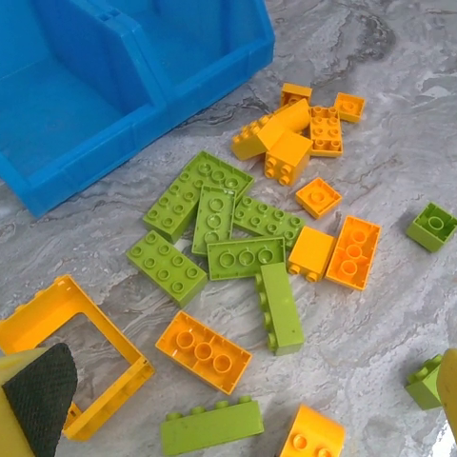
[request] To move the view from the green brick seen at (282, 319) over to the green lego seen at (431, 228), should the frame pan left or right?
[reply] right
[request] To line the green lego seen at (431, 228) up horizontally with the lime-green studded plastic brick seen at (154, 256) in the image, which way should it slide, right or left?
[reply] left
